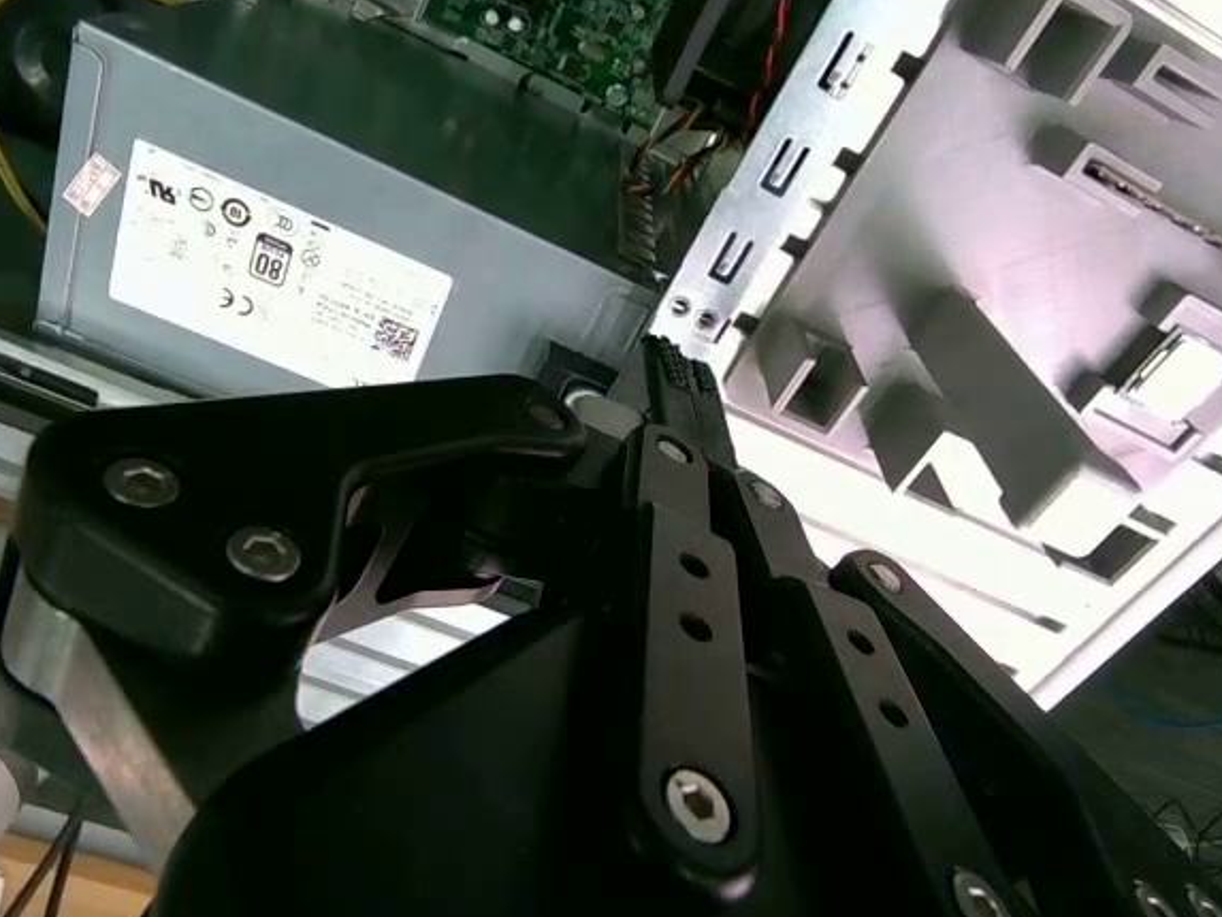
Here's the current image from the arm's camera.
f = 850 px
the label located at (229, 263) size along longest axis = 77 millimetres
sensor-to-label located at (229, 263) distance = 204 millimetres
